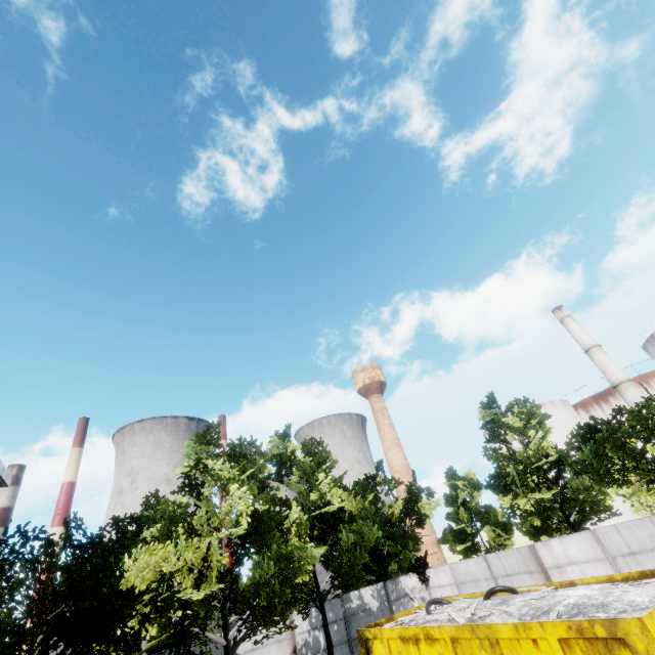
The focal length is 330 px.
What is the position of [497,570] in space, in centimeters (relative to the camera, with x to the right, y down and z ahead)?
(835, 1191, 1605)

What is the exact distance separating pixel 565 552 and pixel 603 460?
4.72 meters

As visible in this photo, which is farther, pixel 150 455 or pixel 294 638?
pixel 150 455

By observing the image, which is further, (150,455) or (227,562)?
(150,455)

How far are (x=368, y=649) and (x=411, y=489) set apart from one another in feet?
29.1

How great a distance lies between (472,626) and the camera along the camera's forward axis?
917 centimetres

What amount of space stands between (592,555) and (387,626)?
336 inches

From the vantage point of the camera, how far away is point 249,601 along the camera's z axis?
34.9ft

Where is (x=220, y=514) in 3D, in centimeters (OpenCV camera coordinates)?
(-353, 616, 1080)

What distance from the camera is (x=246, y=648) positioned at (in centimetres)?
1502

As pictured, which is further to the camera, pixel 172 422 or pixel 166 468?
pixel 172 422

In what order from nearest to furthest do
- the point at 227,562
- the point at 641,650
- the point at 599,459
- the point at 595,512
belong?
the point at 641,650 < the point at 227,562 < the point at 599,459 < the point at 595,512

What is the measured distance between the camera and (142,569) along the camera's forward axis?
371 inches

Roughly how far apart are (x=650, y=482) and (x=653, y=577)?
561 centimetres

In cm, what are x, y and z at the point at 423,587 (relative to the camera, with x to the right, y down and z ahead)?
(578, 1573, 1978)

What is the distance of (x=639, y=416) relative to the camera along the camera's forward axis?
51.0 feet

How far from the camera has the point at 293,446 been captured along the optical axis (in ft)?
56.7

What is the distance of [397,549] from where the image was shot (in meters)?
19.8

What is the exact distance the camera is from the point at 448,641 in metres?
9.80

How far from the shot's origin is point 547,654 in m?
7.52

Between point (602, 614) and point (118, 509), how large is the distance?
278ft

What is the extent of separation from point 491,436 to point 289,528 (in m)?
12.8

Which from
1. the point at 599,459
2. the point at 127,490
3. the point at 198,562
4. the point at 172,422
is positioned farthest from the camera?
the point at 172,422
